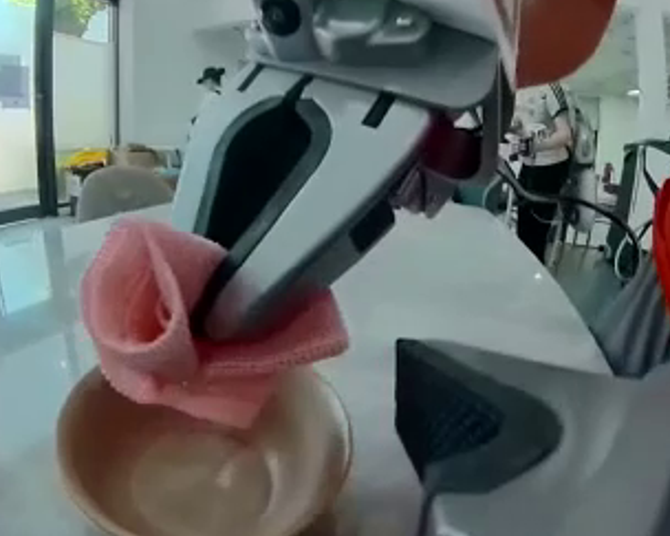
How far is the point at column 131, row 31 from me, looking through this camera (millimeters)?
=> 2759 mm.
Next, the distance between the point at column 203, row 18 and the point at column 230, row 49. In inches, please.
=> 39.2 in.
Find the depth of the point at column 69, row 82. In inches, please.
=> 93.7 in.
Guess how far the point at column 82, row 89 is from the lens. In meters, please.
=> 2.575 m.
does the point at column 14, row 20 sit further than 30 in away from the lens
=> Yep.
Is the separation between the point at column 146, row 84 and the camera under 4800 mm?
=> Yep.
